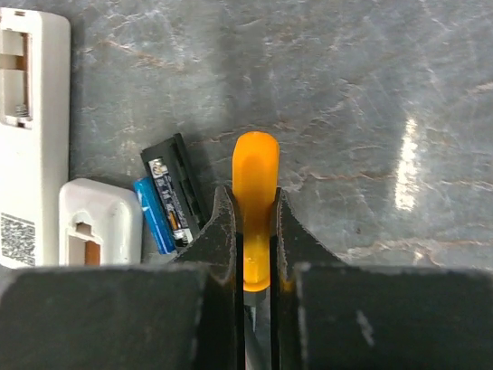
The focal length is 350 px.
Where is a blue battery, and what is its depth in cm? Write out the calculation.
Pixel: (151, 207)
Edge pixels: (141, 179), (168, 252)
Apparent size = √((168 - 141)² + (252 - 179)²) = 78 px
True size ≈ 4.1 cm
Depth = focal length · true size / apparent size = 350 · 4.1 / 78 = 18.4 cm
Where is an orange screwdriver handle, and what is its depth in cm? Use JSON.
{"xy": [256, 155], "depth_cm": 11.5}
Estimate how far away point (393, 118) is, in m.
0.154
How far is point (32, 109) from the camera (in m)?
0.191
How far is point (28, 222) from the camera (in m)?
0.201
